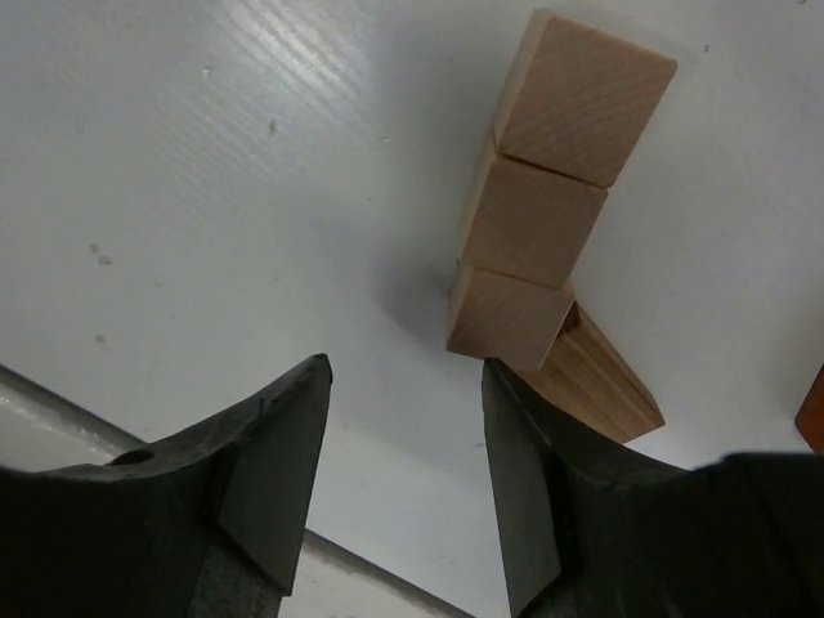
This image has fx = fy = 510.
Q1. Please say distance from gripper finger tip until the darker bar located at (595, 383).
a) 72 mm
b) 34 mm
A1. a)

